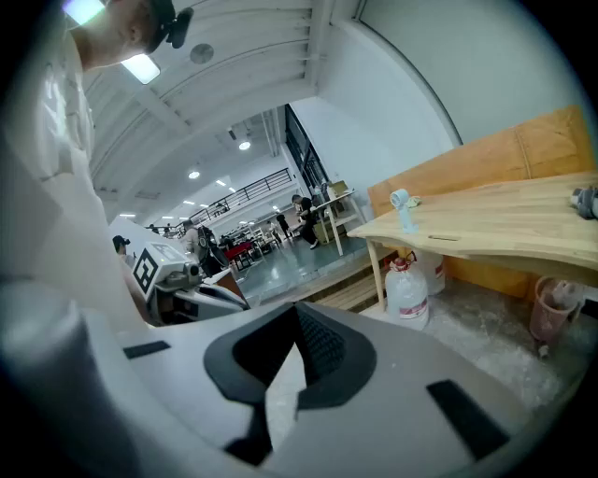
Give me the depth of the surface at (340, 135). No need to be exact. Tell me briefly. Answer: From the lens, the surface at (340, 135) is about 183 cm away.
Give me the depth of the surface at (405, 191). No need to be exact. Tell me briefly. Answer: From the lens, the surface at (405, 191) is about 48 cm away.
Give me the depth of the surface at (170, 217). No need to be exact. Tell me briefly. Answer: From the lens, the surface at (170, 217) is about 576 cm away.
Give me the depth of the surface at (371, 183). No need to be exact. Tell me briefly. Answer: From the lens, the surface at (371, 183) is about 169 cm away.
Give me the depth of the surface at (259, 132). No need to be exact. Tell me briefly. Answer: From the lens, the surface at (259, 132) is about 553 cm away.
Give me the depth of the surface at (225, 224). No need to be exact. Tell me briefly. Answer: From the lens, the surface at (225, 224) is about 594 cm away.
